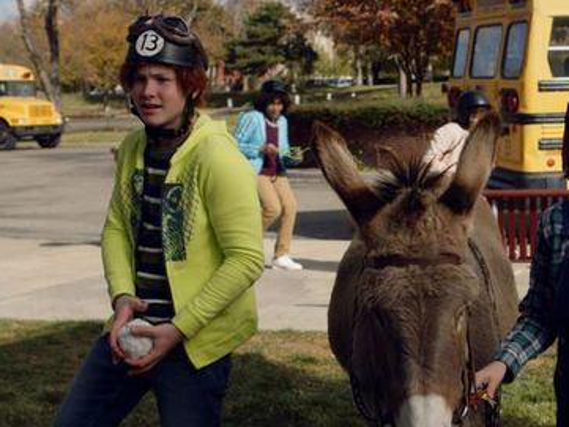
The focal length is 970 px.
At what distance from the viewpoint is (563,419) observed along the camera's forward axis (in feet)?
9.33

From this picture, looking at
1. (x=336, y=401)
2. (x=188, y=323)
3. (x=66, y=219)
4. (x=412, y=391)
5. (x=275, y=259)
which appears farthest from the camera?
(x=66, y=219)

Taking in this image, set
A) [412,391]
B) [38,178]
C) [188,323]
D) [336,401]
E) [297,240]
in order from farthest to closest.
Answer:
[38,178] → [297,240] → [336,401] → [188,323] → [412,391]

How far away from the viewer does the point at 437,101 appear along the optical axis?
2330 centimetres

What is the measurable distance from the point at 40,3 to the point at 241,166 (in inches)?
2678

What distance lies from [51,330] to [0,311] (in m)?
1.09

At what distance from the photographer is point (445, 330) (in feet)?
9.29

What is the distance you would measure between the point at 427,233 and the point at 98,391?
130 centimetres

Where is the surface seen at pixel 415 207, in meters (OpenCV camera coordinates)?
(0.43, -0.02, 3.14)

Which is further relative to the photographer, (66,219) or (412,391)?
(66,219)

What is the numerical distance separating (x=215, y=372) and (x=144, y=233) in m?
0.55

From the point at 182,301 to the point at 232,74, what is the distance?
251ft

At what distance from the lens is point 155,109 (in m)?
3.39

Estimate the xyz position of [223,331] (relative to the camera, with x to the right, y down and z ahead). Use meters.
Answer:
(-0.21, 0.41, 3.40)

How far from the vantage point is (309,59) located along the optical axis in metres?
70.2

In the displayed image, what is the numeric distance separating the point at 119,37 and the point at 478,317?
219 ft

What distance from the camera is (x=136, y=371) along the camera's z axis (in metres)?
3.27

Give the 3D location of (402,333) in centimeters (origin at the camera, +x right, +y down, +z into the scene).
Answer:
(35, 35, 282)

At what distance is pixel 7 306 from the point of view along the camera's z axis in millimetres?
9523

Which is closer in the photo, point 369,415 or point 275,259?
point 369,415

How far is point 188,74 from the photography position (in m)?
3.43

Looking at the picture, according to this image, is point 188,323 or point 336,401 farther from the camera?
point 336,401

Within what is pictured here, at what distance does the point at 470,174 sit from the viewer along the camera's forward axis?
10.1 feet
